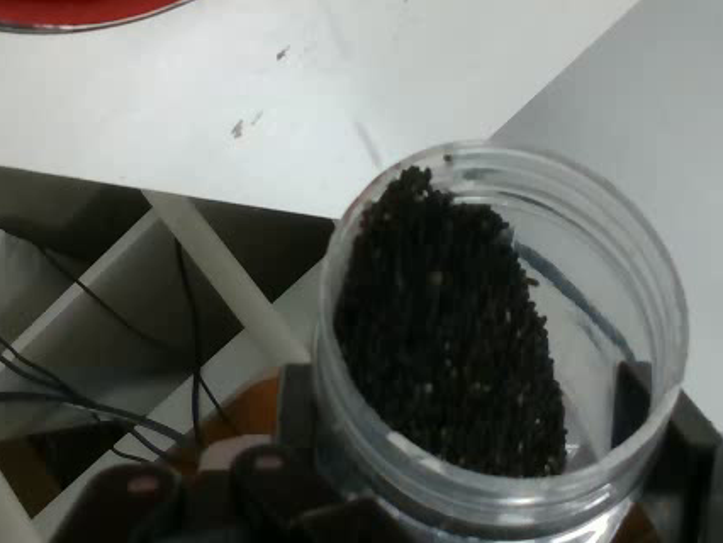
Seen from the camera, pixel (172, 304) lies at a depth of 1.471 meters.
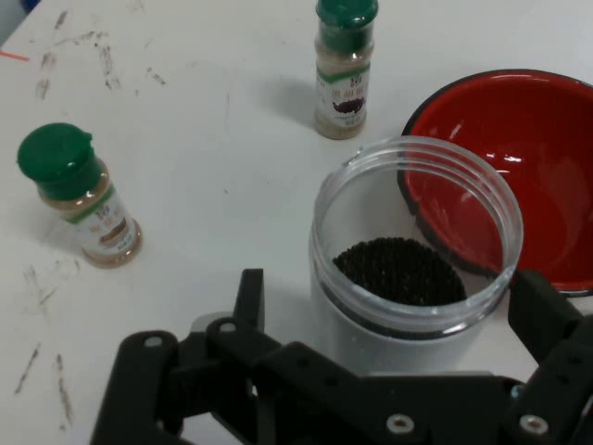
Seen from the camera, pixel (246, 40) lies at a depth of 0.468 meters.
